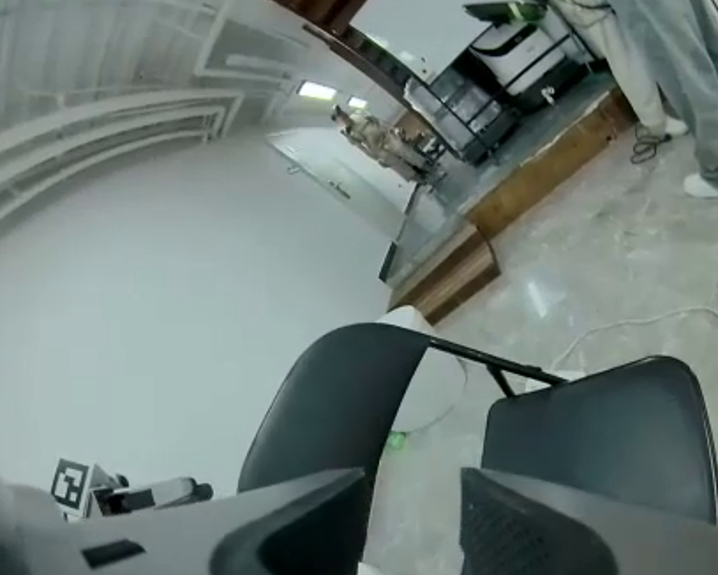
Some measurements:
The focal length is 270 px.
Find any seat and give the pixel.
[620, 424]

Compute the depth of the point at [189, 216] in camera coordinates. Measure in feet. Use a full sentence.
Along the camera's viewing axis, the point at [189, 216] is 6.0 ft out.

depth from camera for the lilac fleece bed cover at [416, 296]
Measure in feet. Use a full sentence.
I can't spot any lilac fleece bed cover.

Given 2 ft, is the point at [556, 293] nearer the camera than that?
nope

